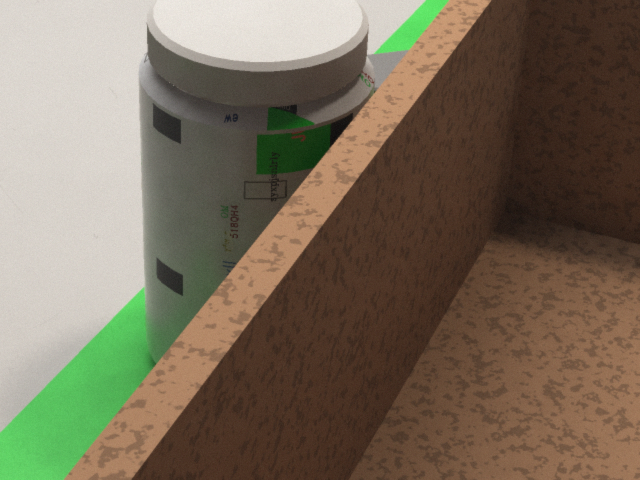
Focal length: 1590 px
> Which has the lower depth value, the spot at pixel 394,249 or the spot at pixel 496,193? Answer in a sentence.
Between the spot at pixel 496,193 and the spot at pixel 394,249, the nearer to the camera turns out to be the spot at pixel 394,249.
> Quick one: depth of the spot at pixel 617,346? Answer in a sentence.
Seen from the camera, the spot at pixel 617,346 lies at a depth of 0.56 meters.
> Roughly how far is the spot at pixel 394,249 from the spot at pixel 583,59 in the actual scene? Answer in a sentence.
The spot at pixel 394,249 and the spot at pixel 583,59 are 0.14 meters apart.
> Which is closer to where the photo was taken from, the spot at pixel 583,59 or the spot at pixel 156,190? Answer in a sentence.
The nearer to the camera, of the spot at pixel 583,59 and the spot at pixel 156,190, is the spot at pixel 156,190.
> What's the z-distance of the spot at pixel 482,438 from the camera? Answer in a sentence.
The depth at the spot at pixel 482,438 is 0.52 meters.
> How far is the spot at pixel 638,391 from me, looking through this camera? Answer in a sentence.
The distance between the lens and the spot at pixel 638,391 is 0.54 meters.
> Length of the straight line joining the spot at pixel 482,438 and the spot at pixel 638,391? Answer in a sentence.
A string stretched from the spot at pixel 482,438 to the spot at pixel 638,391 would measure 0.06 meters.
